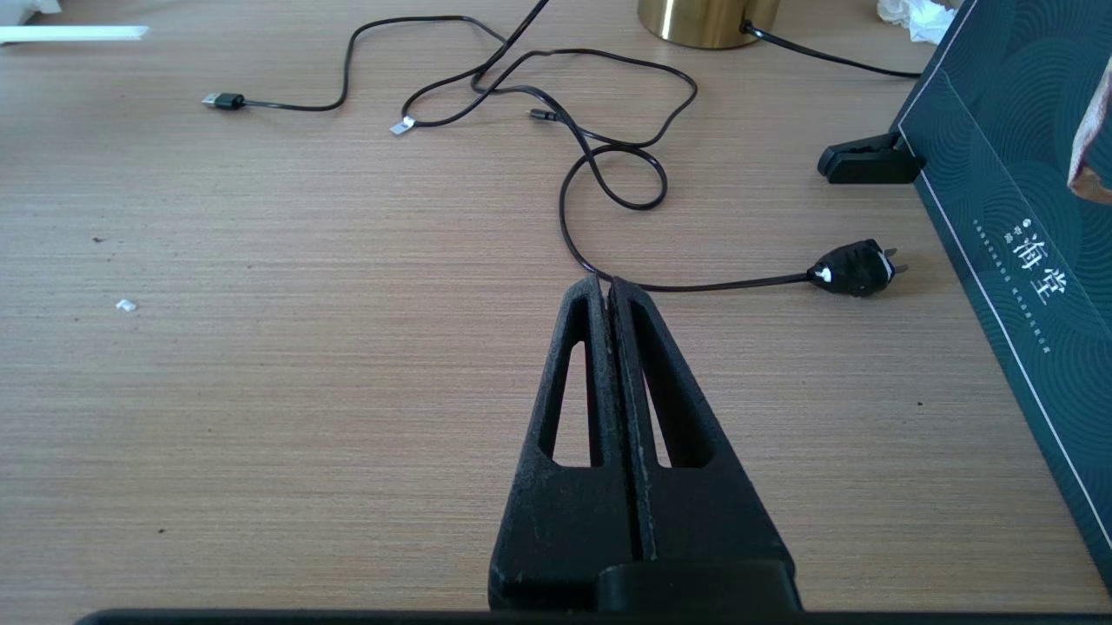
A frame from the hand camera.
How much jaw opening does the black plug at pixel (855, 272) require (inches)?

Close to 1.3 in.

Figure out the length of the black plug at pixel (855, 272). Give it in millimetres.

I'd say 47 mm.

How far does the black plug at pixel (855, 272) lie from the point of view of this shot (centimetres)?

Estimated at 33.3 cm.

